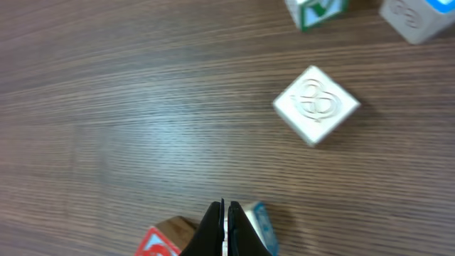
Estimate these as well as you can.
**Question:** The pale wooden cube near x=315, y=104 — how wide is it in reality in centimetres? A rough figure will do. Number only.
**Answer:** 3

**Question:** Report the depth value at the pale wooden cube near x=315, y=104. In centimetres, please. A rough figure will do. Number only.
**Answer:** 12

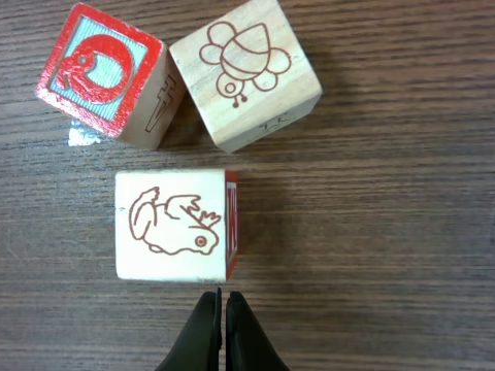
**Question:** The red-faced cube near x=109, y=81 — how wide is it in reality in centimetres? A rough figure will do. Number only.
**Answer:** 4

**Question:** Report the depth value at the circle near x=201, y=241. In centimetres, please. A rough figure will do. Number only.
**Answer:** 9

